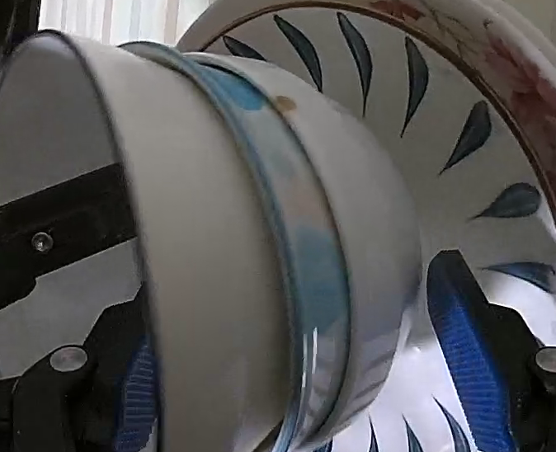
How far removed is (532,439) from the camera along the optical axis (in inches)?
2.65

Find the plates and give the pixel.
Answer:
(486,147)

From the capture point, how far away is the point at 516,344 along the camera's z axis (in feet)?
0.281

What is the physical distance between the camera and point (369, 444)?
0.646 ft

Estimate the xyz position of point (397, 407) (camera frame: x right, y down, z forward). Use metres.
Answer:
(0.045, 0.074, 0.191)

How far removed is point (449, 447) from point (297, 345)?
0.350 feet

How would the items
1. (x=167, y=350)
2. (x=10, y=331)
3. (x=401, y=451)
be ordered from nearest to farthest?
(x=167, y=350) → (x=10, y=331) → (x=401, y=451)

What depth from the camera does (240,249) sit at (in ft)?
0.300

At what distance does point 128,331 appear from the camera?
0.304ft

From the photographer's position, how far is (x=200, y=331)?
84 millimetres

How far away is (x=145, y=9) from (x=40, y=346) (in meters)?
0.229

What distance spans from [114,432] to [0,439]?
2.2cm

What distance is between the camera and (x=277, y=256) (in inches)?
3.79

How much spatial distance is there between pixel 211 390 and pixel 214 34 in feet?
0.487

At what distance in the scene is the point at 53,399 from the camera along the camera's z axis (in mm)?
72

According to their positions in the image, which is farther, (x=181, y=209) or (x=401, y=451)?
(x=401, y=451)

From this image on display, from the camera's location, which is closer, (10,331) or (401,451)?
(10,331)

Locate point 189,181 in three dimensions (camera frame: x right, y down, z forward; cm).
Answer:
(-1.6, -0.8, 8.9)
